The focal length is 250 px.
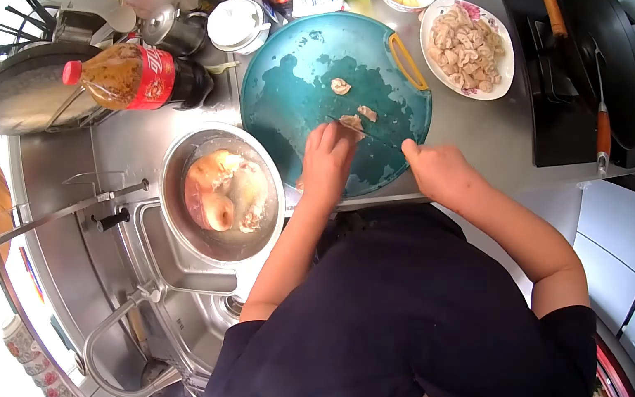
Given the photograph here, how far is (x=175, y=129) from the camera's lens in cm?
51.1

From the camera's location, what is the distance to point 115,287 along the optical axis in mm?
587

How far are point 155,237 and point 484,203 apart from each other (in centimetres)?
81.2

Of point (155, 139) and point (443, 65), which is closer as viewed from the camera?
point (443, 65)

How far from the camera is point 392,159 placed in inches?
17.70

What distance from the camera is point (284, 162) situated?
47.8 centimetres

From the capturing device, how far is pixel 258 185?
488 mm

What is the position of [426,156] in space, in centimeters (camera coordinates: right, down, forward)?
(14.8, -5.6, 31.8)

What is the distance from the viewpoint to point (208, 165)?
46.7 cm

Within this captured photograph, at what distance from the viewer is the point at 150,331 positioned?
2.247ft

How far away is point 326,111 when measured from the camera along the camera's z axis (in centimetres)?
43.8

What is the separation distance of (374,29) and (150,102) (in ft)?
1.332

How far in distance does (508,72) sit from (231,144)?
0.556 metres

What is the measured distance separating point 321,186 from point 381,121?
0.550 feet

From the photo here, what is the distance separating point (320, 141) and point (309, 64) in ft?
0.537

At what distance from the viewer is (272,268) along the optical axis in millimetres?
389

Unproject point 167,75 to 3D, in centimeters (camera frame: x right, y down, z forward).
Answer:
(-23.2, -19.0, 30.9)

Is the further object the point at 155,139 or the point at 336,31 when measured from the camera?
the point at 155,139

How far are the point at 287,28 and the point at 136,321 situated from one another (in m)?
0.931

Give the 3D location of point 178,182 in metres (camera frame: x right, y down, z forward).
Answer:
(-0.304, -0.035, 0.498)

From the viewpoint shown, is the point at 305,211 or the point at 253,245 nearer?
the point at 305,211
